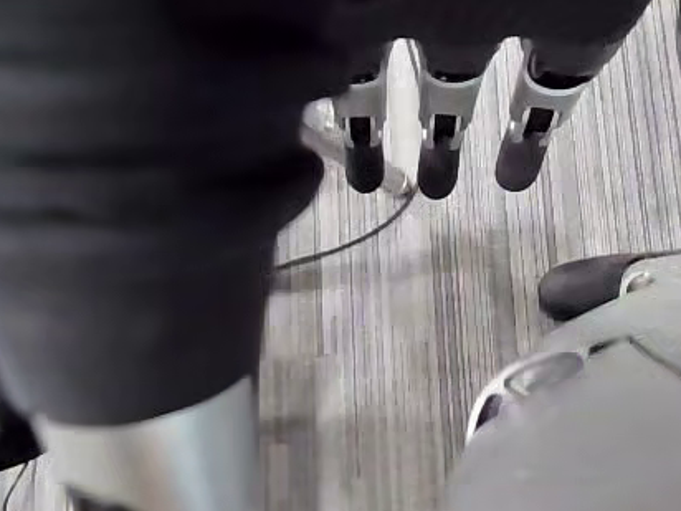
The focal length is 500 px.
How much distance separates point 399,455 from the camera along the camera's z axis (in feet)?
2.026

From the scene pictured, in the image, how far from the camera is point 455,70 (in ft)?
0.414

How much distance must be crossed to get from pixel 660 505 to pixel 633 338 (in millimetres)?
75

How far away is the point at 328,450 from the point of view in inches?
25.88

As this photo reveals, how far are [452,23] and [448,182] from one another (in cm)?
12.1

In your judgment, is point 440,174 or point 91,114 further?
point 440,174

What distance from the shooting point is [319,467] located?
659 millimetres

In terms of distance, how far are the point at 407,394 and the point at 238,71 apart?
611 mm

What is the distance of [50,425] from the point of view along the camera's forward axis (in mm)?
70

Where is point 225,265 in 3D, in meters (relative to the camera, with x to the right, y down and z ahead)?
(-0.014, 0.001, 0.063)

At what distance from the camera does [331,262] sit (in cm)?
69.1

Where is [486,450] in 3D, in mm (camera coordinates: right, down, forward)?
(45, 60, 150)

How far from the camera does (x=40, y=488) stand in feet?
2.896

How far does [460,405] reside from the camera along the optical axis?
1.950 feet

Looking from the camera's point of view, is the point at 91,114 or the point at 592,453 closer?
the point at 91,114

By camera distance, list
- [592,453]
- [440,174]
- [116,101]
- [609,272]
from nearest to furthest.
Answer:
1. [116,101]
2. [592,453]
3. [440,174]
4. [609,272]

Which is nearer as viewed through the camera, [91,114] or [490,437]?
[91,114]

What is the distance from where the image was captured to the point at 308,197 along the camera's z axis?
0.067 metres

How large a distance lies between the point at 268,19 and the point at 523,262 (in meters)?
0.579

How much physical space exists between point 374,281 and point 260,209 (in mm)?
604

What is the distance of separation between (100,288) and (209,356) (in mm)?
17

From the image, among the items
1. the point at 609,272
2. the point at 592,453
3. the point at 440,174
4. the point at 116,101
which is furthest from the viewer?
the point at 609,272

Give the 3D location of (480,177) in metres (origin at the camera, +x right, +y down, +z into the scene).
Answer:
(0.173, -0.096, 0.616)
